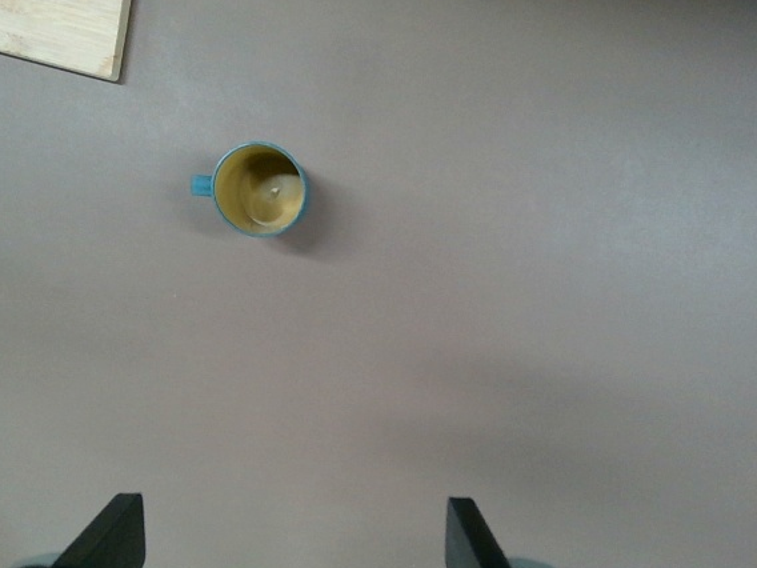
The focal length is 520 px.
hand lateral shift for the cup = 7 cm to the left
